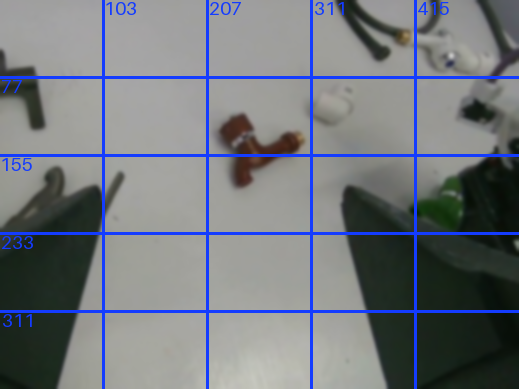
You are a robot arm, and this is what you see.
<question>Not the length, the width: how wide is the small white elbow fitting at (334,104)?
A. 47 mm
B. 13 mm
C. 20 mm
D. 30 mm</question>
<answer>A. 47 mm</answer>
